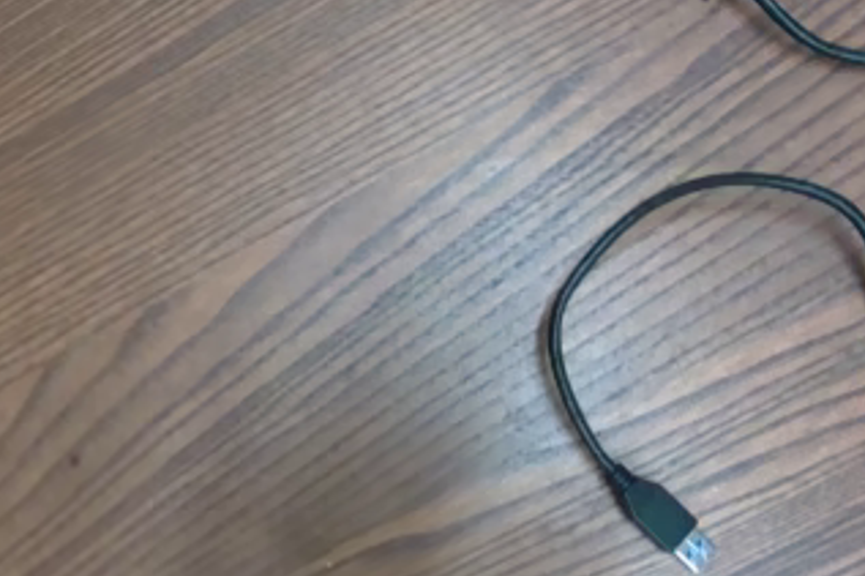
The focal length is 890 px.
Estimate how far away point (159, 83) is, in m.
0.361
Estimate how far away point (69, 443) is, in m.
0.361
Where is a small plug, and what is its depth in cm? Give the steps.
Position in the image: (658, 511)
Edge pixels: (625, 480), (708, 563)
Apparent size = √((708 - 625)² + (563 - 480)²) = 117 px
Physical size ≈ 4.2 cm
Depth = focal length × physical size / apparent size = 890 × 4.2 / 117 = 31.9 cm
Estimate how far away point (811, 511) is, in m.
0.321
